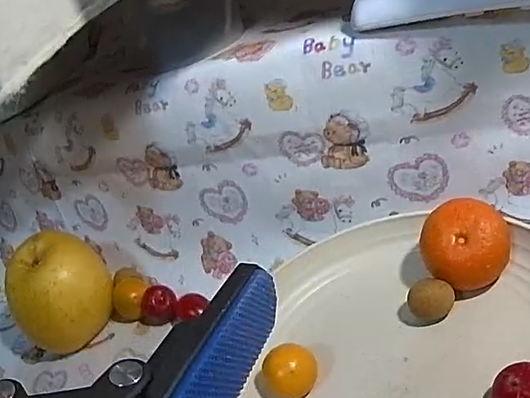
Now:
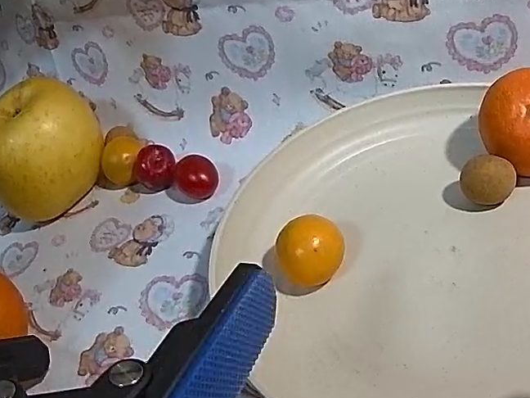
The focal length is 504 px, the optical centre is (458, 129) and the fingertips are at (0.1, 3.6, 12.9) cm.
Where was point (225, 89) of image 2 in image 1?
[210, 233]
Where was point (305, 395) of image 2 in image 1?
out of view
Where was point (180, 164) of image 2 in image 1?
[180, 302]
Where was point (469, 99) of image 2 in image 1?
[415, 226]
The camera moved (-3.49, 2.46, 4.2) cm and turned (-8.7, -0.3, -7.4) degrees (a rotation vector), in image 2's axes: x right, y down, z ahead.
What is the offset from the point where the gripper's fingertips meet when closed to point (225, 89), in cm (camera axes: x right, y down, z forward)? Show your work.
Match in image 1: (210, 233)
Lens distortion: too large to triangulate
Depth ≈ 27.7 cm
Right of the camera ≈ -13.9 cm
Down from the camera ≈ -2.4 cm
From the fingertips = (right, down, depth) - fingertips = (-13.9, -2.4, 27.7) - (0.1, 3.6, 12.9) = (-14.0, -6.0, 14.8) cm
Is that point where the fingertips would close? no
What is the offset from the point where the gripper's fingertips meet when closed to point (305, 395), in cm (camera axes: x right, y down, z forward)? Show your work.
Match in image 1: out of view, so can't triangulate
Depth ≈ 13.9 cm
Right of the camera ≈ -4.9 cm
Down from the camera ≈ 8.5 cm
From the fingertips = (right, down, depth) - fingertips = (-4.9, 8.5, 13.9) - (0.1, 3.6, 12.9) = (-5.0, 4.9, 1.0) cm
Is that point where the fingertips would close? no
